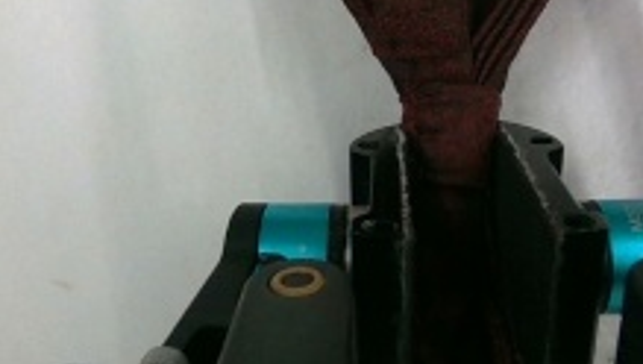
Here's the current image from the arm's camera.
Depth to the spot at pixel (x=618, y=218), please. Give it in inches. Use a full sentence.
Answer:
The spot at pixel (x=618, y=218) sits 3.1 inches from the camera.
Which has more distance from the camera: the spot at pixel (x=544, y=4) or the spot at pixel (x=606, y=236)? Use a full sentence.
Answer:
Between the spot at pixel (x=544, y=4) and the spot at pixel (x=606, y=236), the one that lies farther from the camera is the spot at pixel (x=544, y=4).
Compute the depth of the spot at pixel (x=224, y=165) in camera coordinates. Give it in inches. Use a full sentence.
Answer:
The z-distance from the camera to the spot at pixel (x=224, y=165) is 4.9 inches.
How far away from the viewer does the spot at pixel (x=45, y=60) sit? Give it in inches. Use a full sentence.
Answer:
The range from the camera to the spot at pixel (x=45, y=60) is 5.3 inches.
What's the depth of the spot at pixel (x=612, y=45) in this frame? Give it in inches. Use a full sentence.
Answer:
The range from the camera to the spot at pixel (x=612, y=45) is 4.3 inches.
